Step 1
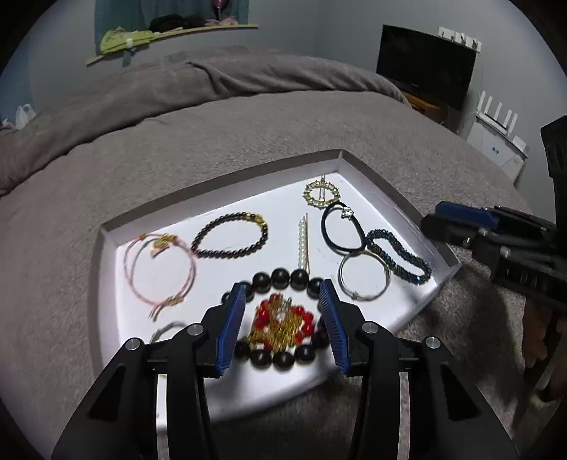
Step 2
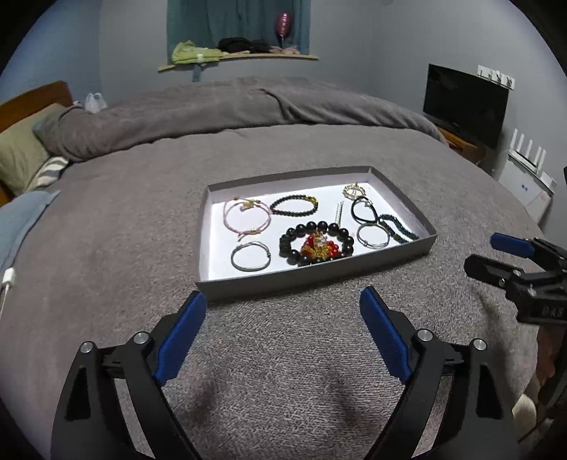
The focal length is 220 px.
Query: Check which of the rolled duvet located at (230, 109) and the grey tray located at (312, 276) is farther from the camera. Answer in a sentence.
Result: I'd go with the rolled duvet.
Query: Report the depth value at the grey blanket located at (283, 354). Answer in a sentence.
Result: I'd estimate 172 mm.
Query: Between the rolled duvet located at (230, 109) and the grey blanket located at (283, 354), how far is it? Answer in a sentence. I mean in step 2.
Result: That's roughly 724 mm.
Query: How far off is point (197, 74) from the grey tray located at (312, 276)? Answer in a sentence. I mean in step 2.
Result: My estimate is 2249 mm.
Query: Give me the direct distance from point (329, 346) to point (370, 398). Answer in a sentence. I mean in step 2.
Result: My estimate is 63 mm.
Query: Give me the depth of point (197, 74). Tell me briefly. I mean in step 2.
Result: Somewhere near 1570 mm.
